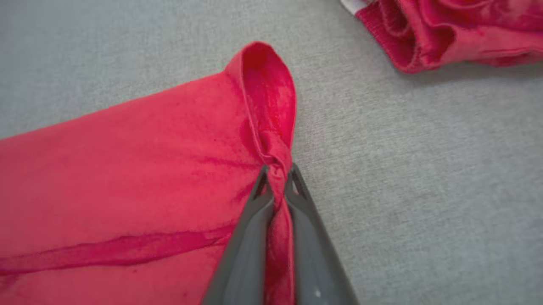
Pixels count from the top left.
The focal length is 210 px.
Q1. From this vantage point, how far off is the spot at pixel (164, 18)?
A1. In this image, the depth of the spot at pixel (164, 18) is roughly 16.9 cm.

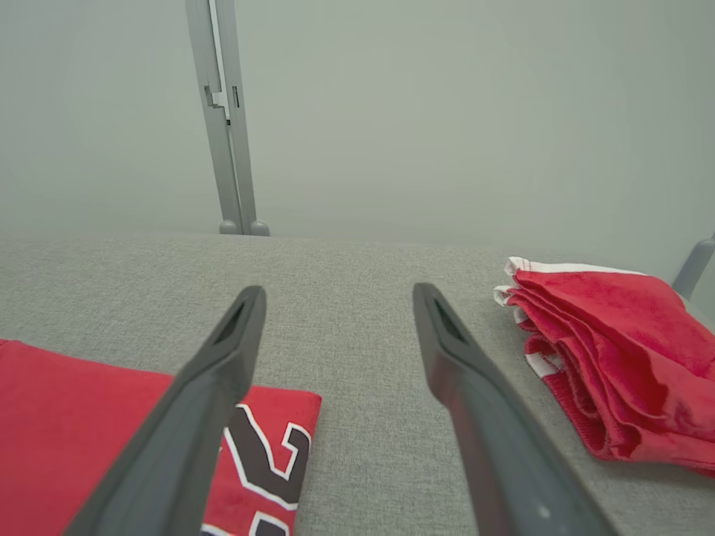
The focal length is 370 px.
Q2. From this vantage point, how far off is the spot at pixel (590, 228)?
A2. In this image, the depth of the spot at pixel (590, 228) is roughly 77.5 cm.

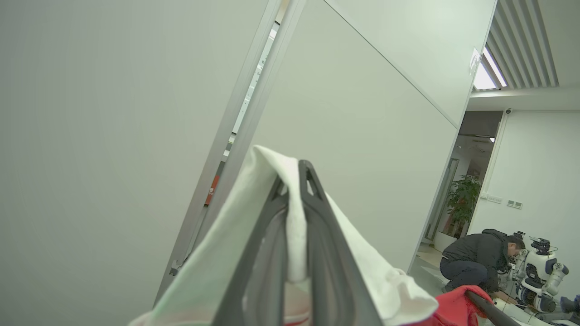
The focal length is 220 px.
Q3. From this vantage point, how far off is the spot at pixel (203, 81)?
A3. In this image, the depth of the spot at pixel (203, 81) is roughly 46.5 cm.

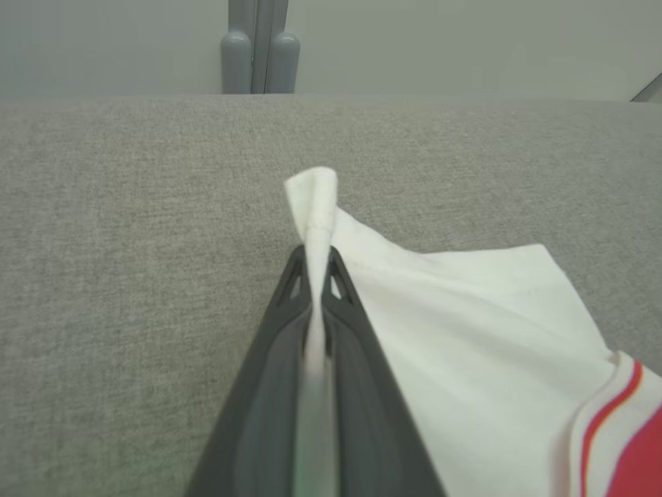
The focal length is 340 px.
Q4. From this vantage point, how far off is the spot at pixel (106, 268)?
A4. In this image, the depth of the spot at pixel (106, 268) is roughly 11.1 cm.

